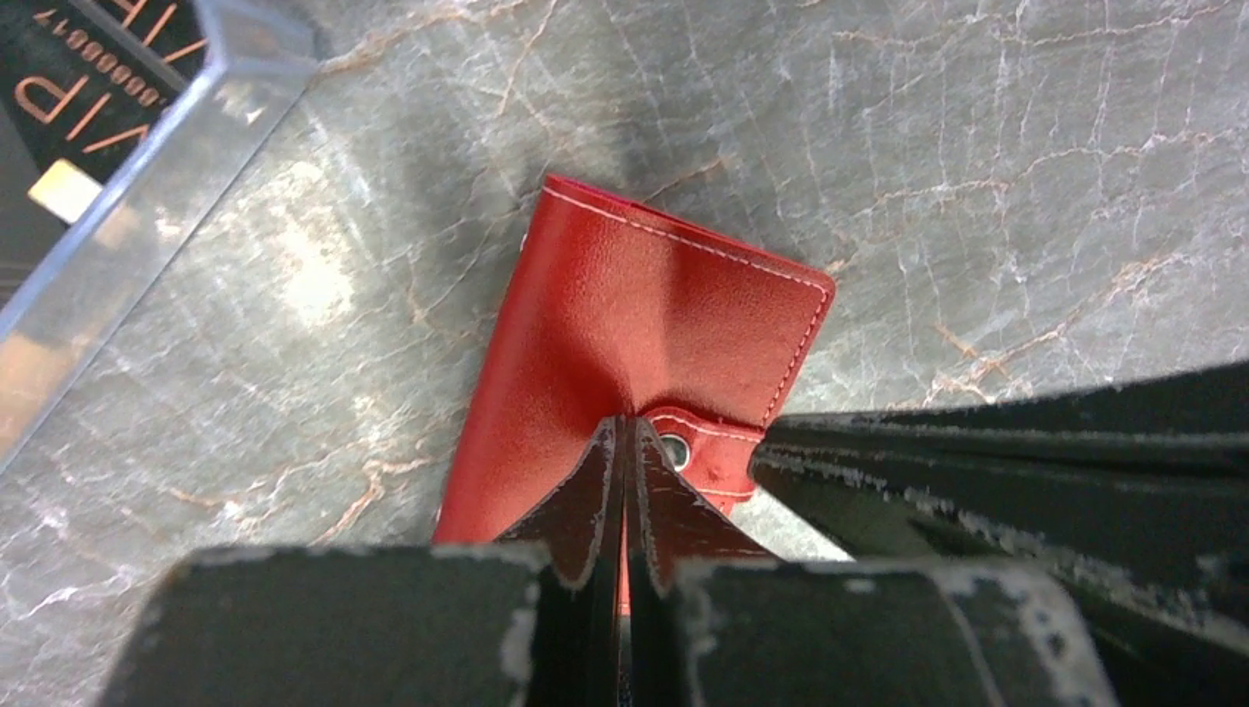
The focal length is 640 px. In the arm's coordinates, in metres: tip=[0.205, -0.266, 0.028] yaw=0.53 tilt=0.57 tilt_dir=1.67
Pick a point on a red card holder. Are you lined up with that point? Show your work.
Red card holder: pixel (662, 320)
Where the gripper would land: (607, 399)
Offset right in the picture ~ 0.010 m
Offset up in the picture ~ 0.025 m
Picture right, in the arm's axes = (cos(yaw), sin(yaw)) = (cos(0.53), sin(0.53)) = (0.863, 0.506)
Picture up, in the arm's axes = (-sin(yaw), cos(yaw)) = (-0.506, 0.863)
Move = offset right * picture right + offset up * picture up = 0.010 * (0.863, 0.506) + 0.025 * (-0.506, 0.863) = (-0.004, 0.027) m
Target = tip + move = (0.205, -0.266) + (-0.004, 0.027) = (0.201, -0.239) m
Length of the move = sqrt((-0.004)**2 + 0.027**2) = 0.027 m
Lined up (within 0.02 m)? 0.027 >= 0.02, so no
